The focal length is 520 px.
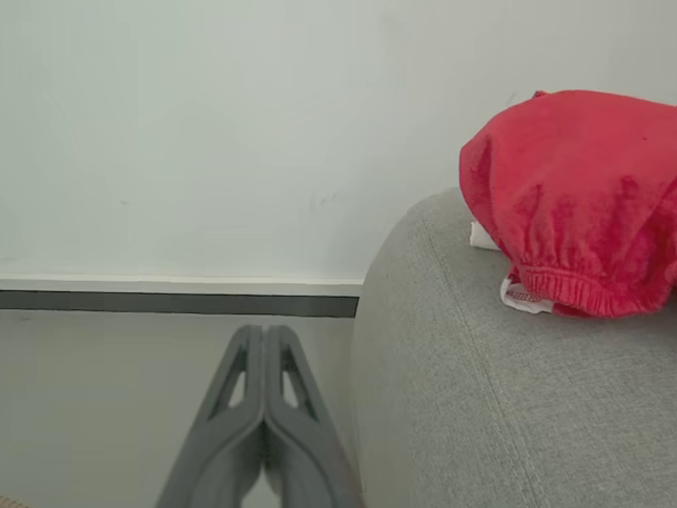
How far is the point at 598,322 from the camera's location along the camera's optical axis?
297mm

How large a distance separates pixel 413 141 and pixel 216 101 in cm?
25.9

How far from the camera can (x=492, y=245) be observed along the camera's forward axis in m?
0.372

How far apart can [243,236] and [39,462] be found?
407 mm

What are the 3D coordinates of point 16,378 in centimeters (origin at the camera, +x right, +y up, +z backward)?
(-46.4, -17.6, -67.1)

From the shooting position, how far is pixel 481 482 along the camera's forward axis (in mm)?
251

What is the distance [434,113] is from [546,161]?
40.7 cm

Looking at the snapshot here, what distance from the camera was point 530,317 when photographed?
31.2 centimetres

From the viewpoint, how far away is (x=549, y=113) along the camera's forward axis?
315 millimetres

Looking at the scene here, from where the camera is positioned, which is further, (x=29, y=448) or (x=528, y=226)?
(x=29, y=448)

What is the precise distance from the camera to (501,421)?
266 millimetres

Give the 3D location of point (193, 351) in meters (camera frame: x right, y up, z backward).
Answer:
(-0.220, -0.147, -0.748)

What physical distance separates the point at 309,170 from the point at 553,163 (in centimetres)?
45.2

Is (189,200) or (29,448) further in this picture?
(189,200)

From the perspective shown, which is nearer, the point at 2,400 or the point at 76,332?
the point at 2,400

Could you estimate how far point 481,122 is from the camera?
69.3 centimetres

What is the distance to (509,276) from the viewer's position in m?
0.328
